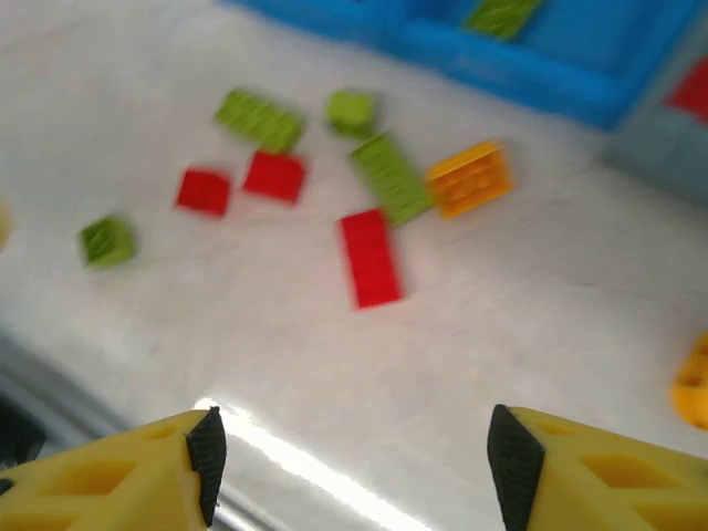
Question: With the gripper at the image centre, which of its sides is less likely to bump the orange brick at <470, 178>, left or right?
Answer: Left.

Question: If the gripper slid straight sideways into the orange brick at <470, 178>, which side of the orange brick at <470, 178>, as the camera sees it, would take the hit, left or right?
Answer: Left.

